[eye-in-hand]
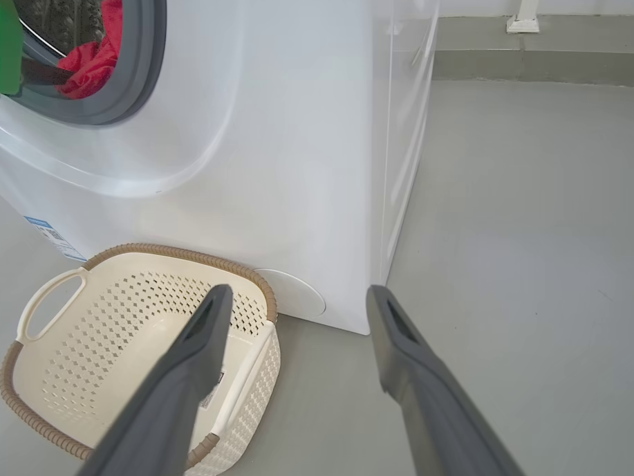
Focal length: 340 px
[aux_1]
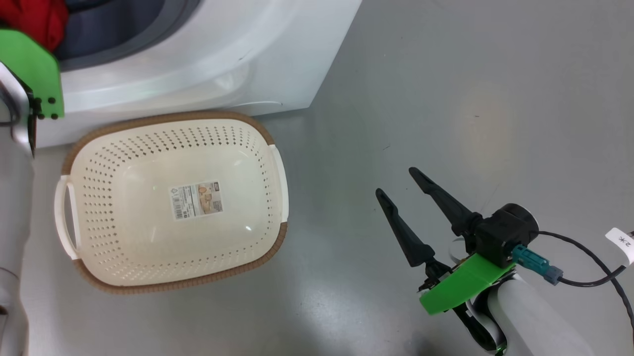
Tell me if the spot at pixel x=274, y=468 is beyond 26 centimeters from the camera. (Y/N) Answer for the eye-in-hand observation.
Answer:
Y
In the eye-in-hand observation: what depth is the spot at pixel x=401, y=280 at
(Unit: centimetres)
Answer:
49.4
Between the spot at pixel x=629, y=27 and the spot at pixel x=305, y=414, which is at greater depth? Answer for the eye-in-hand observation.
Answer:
spot at pixel x=629, y=27
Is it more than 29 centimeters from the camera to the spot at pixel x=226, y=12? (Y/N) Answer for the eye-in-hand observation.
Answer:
N
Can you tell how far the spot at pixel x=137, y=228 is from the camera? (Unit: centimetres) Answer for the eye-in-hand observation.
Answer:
40.5
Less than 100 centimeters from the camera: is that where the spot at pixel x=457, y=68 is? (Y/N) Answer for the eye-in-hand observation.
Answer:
Y
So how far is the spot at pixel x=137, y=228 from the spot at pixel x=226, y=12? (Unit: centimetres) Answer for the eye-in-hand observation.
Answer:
29.9
